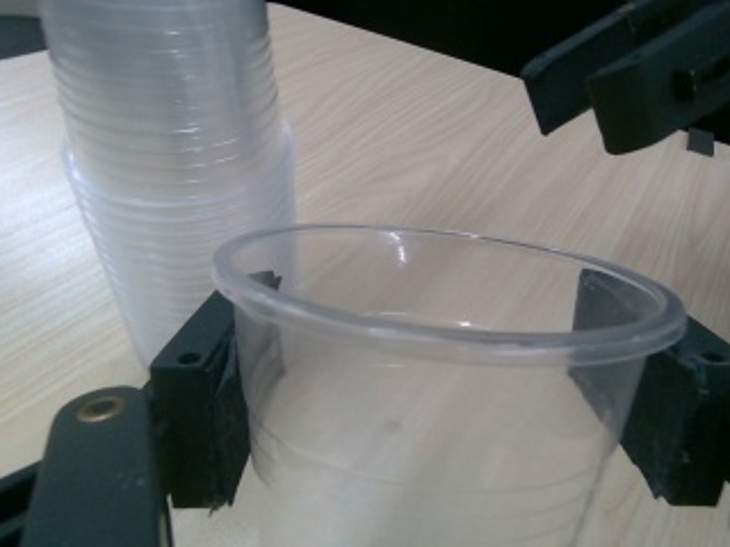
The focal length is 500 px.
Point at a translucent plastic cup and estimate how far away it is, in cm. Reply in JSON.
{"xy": [443, 347], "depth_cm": 5.7}
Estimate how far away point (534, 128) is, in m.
0.409
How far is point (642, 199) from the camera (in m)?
0.345
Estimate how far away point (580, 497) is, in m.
0.071
